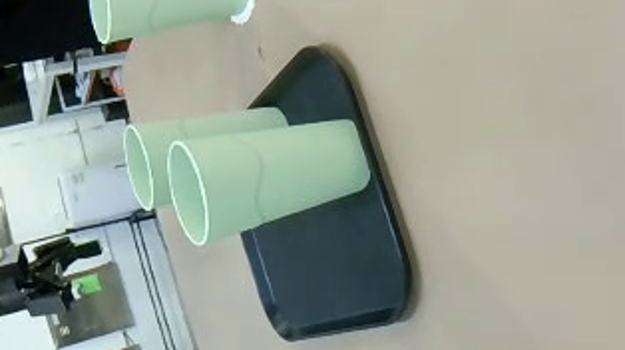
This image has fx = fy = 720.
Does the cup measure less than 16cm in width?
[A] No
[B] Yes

[B] Yes

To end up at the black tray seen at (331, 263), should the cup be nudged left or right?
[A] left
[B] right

[B] right

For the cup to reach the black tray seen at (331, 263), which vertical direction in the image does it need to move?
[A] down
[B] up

[A] down

